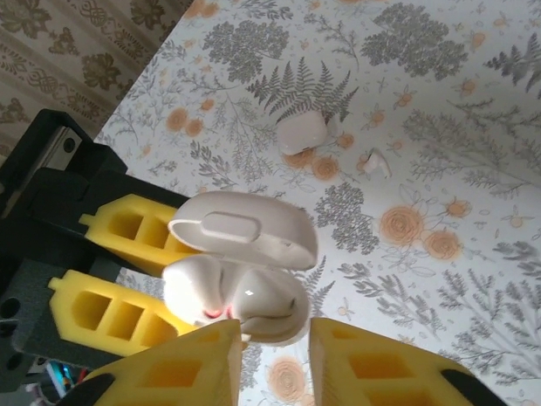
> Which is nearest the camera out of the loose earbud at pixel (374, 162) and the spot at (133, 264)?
spot at (133, 264)
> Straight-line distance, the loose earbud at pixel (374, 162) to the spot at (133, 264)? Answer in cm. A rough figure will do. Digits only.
29
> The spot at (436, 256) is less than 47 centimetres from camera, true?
Yep.
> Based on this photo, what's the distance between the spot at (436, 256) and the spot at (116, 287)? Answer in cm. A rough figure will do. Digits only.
30
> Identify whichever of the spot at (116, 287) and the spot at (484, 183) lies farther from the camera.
spot at (484, 183)
